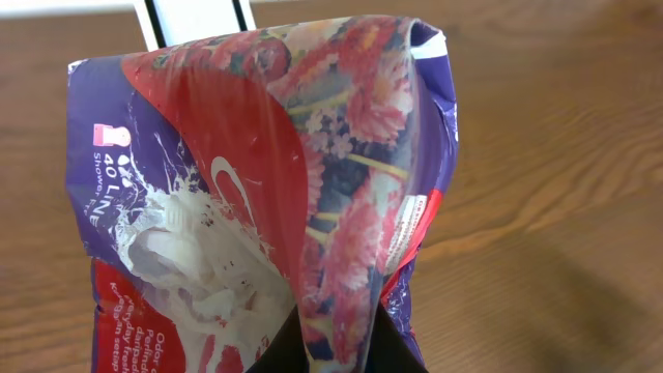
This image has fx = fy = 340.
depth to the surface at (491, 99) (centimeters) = 41.2
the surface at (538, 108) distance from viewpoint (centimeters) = 42.8
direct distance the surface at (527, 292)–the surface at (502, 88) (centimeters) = 24.8
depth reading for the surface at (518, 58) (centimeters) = 45.0
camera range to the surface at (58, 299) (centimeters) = 24.6
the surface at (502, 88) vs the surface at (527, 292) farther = surface at (502, 88)
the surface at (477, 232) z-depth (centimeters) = 34.5
